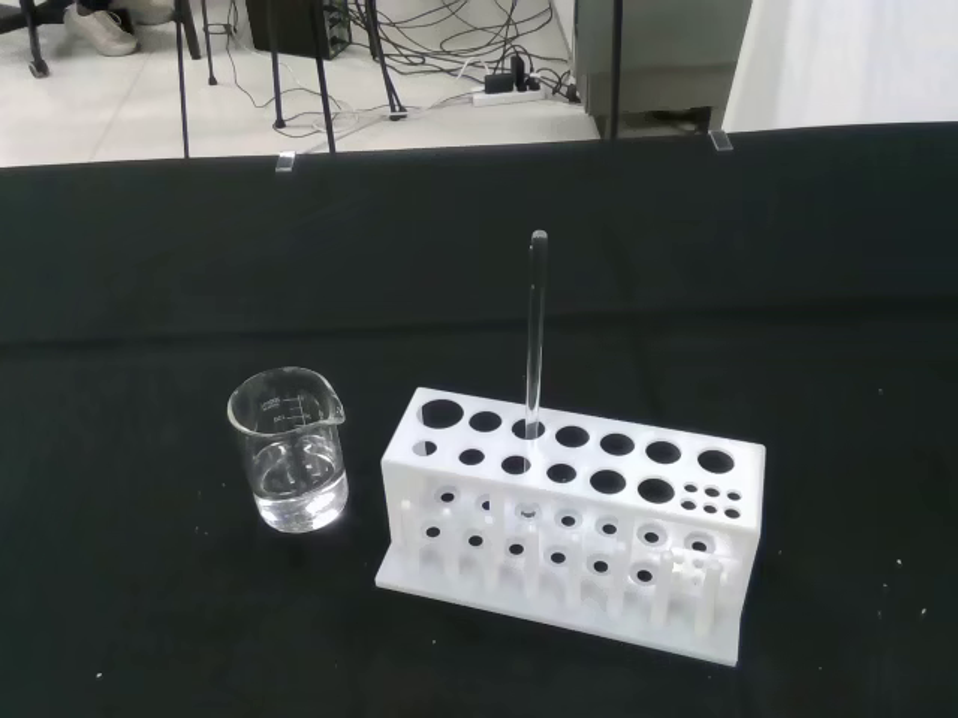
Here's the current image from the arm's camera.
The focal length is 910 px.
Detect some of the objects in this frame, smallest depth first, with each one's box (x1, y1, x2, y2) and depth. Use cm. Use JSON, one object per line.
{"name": "glass stirring rod", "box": [525, 230, 548, 440], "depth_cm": 46.3}
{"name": "white test tube rack", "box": [376, 389, 765, 666], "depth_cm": 54.6}
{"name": "clear glass beaker", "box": [228, 368, 349, 533], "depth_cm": 64.7}
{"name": "white power strip", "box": [473, 90, 546, 106], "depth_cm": 291.7}

